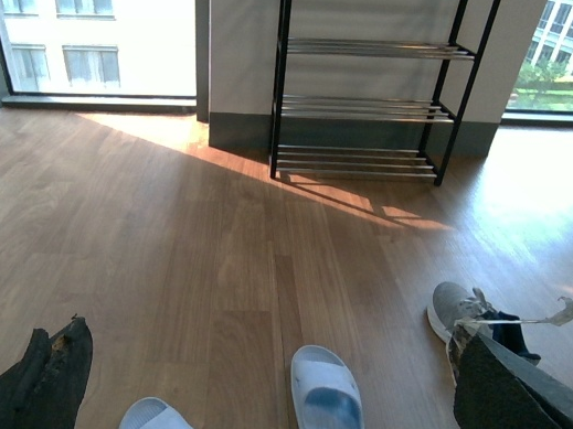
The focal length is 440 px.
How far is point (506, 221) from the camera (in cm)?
109.5
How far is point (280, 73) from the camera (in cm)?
118.6
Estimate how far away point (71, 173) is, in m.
1.298
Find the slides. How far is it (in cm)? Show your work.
Location: (328, 417)
Endpoints: (300, 428), (364, 417)
Apparent size = √((364 − 300)² + (428 − 417)²) = 65 px
Physical size ≈ 9.2 cm
Distance = focal length × physical size / apparent size = 440 × 9.2 / 65 = 62.3 cm
